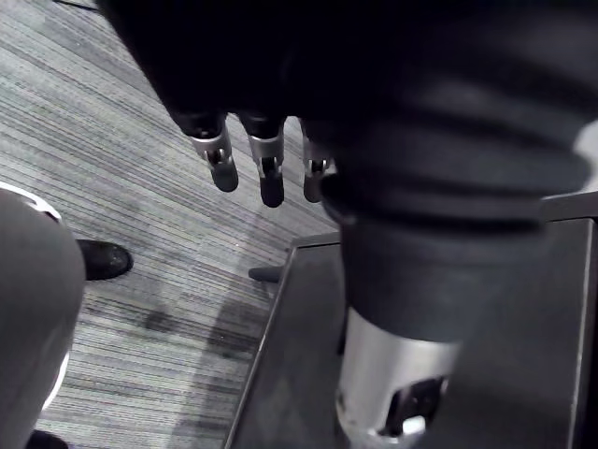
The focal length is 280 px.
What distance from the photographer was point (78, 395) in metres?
0.474

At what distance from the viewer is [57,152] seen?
479 millimetres

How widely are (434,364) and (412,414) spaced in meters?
0.025

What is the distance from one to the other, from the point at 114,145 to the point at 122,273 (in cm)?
23.3

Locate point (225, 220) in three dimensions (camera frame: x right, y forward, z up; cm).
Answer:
(-17.4, 60.4, 2.8)

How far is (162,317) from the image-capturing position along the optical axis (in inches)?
21.26

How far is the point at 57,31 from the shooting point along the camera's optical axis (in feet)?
1.624

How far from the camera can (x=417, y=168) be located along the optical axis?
0.068 meters

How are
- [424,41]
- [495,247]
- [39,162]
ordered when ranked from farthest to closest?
[39,162] → [495,247] → [424,41]

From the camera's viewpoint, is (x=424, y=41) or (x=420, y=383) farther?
(x=420, y=383)

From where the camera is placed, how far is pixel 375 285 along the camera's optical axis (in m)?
0.091

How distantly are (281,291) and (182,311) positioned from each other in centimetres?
20.7

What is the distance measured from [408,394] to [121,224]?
0.559 m

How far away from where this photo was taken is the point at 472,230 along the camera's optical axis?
0.237 ft

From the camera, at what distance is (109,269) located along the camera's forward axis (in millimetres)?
495

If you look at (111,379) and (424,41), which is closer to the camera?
(424,41)

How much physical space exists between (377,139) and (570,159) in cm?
4.1

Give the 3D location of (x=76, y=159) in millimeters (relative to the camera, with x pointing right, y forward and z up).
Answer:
(-399, 489, 128)

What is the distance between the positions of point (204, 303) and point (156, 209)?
20.8 centimetres

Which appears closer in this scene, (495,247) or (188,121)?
(495,247)

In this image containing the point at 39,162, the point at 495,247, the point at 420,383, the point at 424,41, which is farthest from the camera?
the point at 39,162

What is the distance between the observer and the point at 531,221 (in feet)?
0.237

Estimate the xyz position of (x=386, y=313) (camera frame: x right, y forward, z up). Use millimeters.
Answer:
(26, 92, -26)
